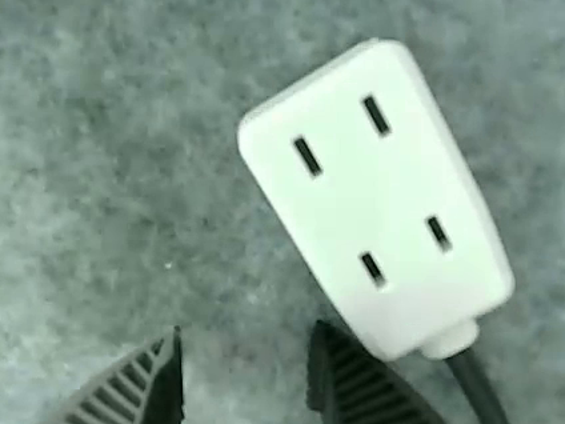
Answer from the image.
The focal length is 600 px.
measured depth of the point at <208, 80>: 10.6 centimetres
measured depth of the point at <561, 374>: 12.8 centimetres
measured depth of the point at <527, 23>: 10.7 centimetres
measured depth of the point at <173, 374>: 10.5 centimetres
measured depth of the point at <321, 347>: 11.3 centimetres
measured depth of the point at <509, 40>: 10.8 centimetres
